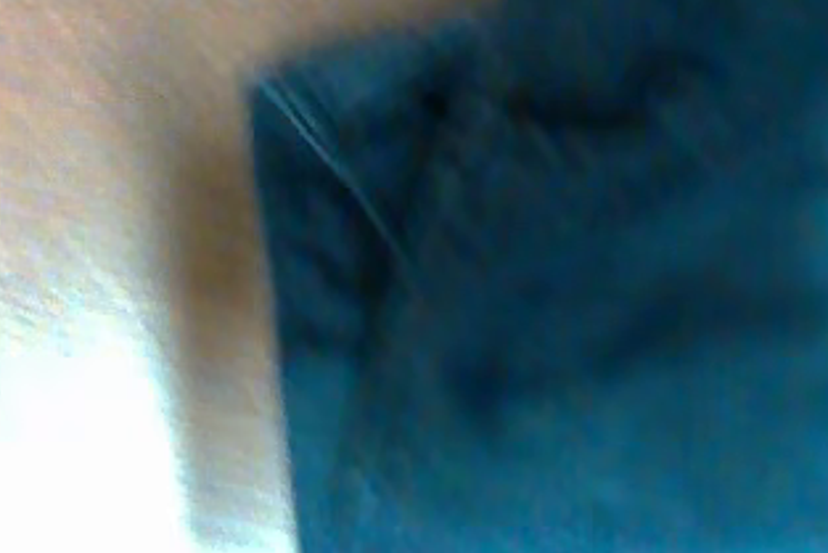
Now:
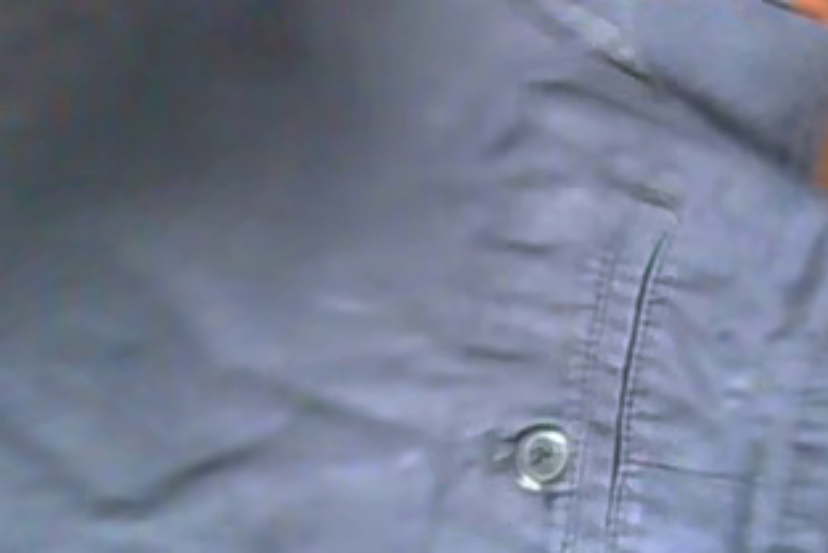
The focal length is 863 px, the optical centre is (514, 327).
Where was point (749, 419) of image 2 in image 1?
out of view
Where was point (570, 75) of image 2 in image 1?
out of view
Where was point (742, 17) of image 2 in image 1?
out of view
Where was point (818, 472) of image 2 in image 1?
out of view
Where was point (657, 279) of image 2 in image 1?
out of view
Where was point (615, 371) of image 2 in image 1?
out of view
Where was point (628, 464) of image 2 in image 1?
out of view
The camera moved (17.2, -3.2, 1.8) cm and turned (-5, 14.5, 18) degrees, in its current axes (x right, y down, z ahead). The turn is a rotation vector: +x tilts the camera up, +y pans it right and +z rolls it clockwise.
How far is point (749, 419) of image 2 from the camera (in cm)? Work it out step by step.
Match in image 1: out of view, so can't triangulate
Estimated depth: about 29.4 cm
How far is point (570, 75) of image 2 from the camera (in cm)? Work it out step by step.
Match in image 1: out of view, so can't triangulate
Estimated depth: about 24.9 cm
